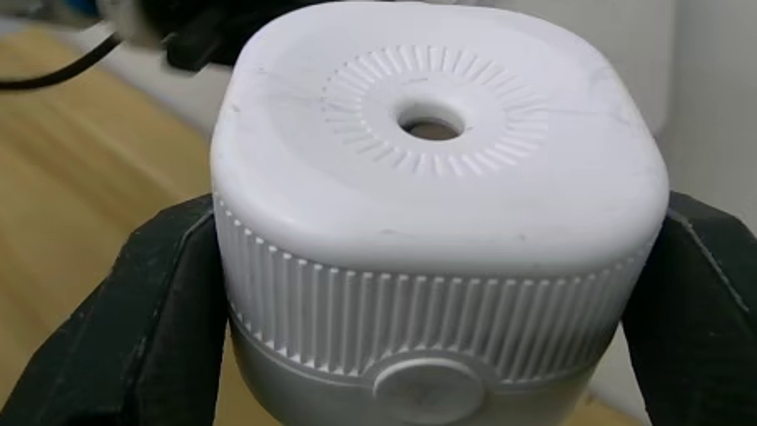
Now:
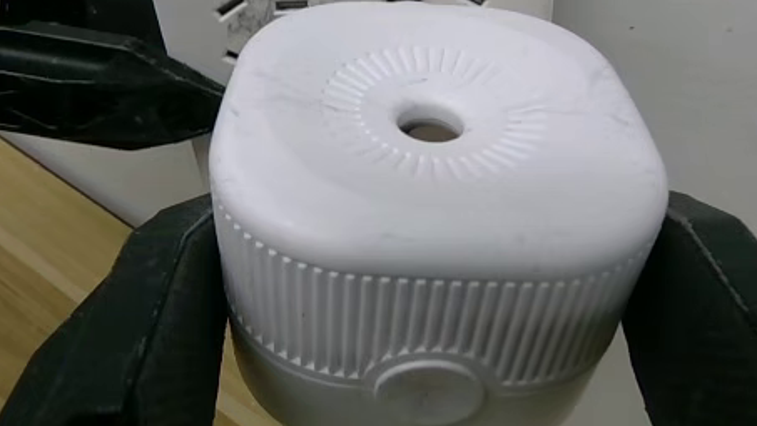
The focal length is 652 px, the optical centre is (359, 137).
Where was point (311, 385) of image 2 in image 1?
on the gripper
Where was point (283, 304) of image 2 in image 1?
on the gripper
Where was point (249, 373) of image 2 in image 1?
on the gripper
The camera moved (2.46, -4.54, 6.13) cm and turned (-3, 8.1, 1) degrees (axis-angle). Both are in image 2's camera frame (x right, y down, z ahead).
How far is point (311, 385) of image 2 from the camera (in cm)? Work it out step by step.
In image 1: it moves with the camera, so can't triangulate
Depth ≈ 8.0 cm
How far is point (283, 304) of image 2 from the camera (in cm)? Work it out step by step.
In image 1: it moves with the camera, so can't triangulate
Depth ≈ 7.5 cm
